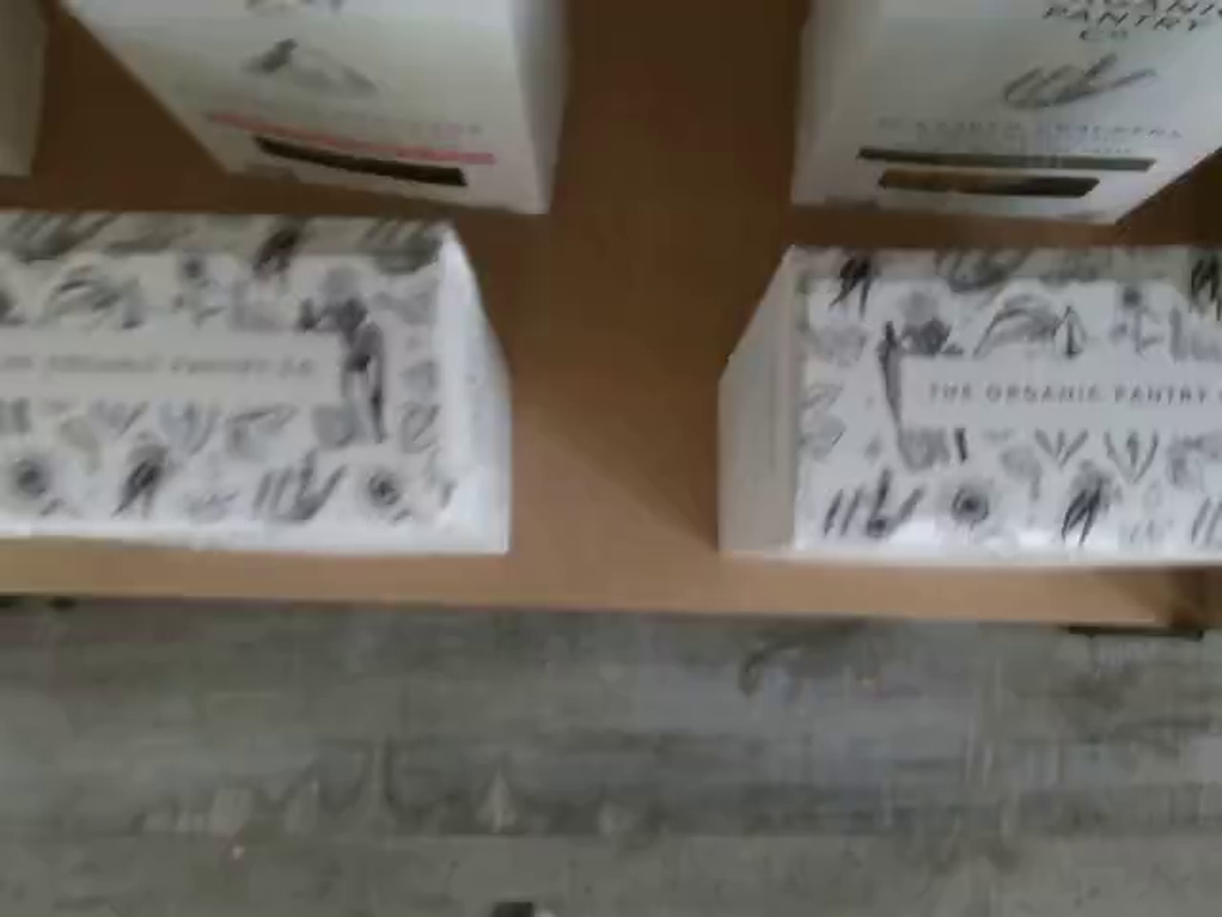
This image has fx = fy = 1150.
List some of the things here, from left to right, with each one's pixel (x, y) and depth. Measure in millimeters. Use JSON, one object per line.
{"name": "white patterned box", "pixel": [228, 383], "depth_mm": 235}
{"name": "white patterned box", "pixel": [459, 102], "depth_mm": 327}
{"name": "white patterned box", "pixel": [955, 405], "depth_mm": 237}
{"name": "white patterned box", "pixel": [1068, 109], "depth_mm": 336}

